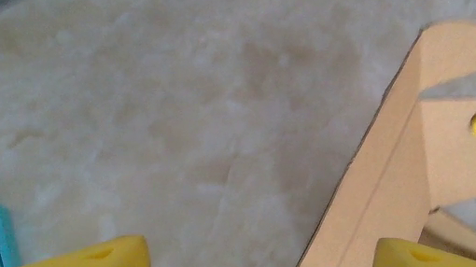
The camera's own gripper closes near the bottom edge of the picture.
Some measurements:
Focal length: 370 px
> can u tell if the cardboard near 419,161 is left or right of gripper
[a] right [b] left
[a] right
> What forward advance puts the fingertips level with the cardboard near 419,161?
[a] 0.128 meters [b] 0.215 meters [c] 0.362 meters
[a] 0.128 meters
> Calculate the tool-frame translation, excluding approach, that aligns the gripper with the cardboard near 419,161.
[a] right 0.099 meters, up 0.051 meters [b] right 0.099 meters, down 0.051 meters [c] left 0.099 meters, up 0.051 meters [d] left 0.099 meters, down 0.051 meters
[b] right 0.099 meters, down 0.051 meters
